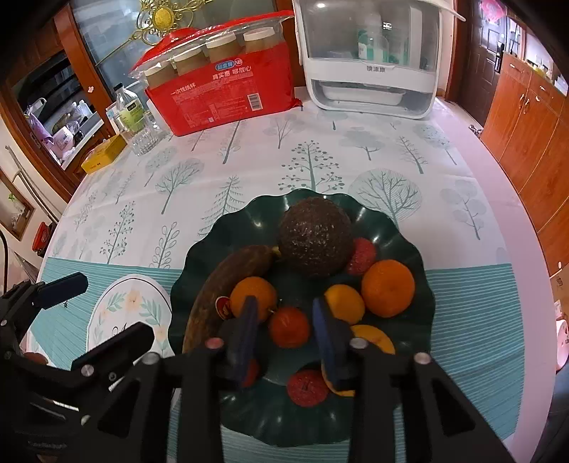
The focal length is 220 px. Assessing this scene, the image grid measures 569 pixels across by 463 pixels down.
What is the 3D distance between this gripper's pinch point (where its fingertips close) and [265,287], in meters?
0.043

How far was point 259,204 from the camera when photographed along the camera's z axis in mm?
232

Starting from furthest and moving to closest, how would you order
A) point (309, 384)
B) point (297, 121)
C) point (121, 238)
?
point (297, 121) → point (121, 238) → point (309, 384)

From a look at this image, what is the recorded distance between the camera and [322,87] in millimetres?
325

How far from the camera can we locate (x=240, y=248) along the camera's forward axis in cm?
20.3

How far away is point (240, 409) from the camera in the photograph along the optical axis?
0.459 feet

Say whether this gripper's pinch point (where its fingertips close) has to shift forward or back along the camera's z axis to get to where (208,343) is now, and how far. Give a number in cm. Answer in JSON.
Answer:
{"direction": "back", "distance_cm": 5.1}

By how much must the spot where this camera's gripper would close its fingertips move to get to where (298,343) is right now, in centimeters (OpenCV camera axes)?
(0.9, 3.7, 2.1)

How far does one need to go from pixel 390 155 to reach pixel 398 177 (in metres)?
0.047

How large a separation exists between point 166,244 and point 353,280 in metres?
0.234

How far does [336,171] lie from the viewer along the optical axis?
273 mm

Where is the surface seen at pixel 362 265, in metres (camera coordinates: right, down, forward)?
(0.065, 0.017, 0.172)

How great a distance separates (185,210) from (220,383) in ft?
0.876

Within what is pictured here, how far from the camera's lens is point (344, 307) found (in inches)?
6.14

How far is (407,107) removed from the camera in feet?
1.028

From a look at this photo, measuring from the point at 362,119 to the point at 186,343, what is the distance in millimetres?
424

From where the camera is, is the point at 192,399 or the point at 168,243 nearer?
the point at 192,399

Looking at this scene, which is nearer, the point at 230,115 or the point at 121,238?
the point at 121,238

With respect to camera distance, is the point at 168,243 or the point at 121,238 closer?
the point at 168,243

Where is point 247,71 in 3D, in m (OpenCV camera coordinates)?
(-0.066, -0.305, 0.288)

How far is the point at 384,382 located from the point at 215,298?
0.146 meters

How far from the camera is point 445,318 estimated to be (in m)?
0.161

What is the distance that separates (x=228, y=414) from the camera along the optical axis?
0.440 feet

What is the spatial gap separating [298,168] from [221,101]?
23.2cm

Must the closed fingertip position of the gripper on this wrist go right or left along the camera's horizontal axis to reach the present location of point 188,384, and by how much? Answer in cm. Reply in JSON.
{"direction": "left", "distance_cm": 3.3}

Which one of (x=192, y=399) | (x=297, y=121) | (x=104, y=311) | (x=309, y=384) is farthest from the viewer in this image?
(x=297, y=121)

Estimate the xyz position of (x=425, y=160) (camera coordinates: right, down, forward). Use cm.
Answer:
(21.3, -12.8, 26.4)
